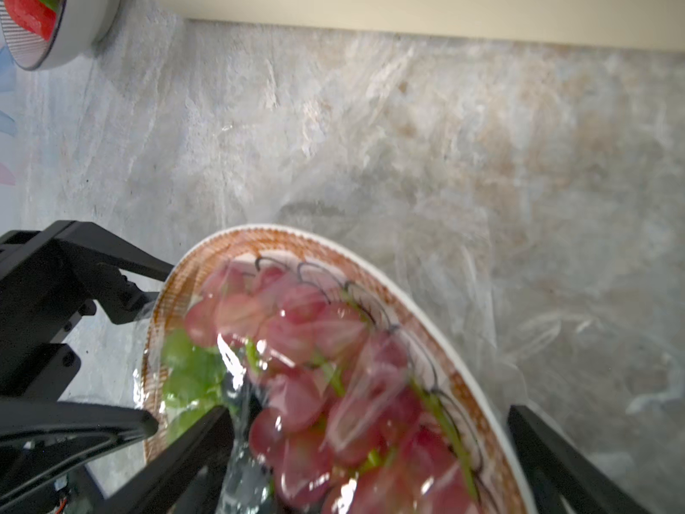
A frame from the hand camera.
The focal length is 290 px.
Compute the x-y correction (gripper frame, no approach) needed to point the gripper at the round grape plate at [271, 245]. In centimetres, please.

Left: 4.2 cm, then up: 4.1 cm.

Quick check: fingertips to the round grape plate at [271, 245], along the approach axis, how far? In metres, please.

Roughly 0.041 m.

